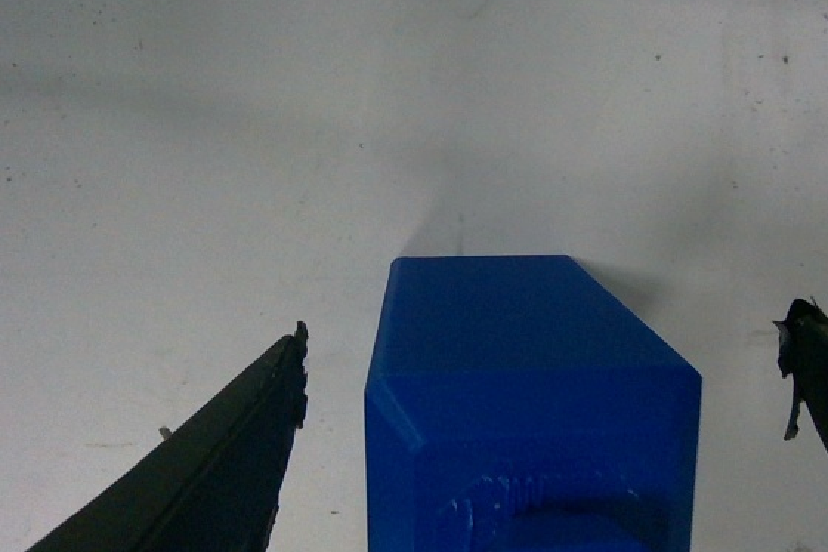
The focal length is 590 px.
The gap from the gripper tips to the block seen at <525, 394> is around 2.4 cm.
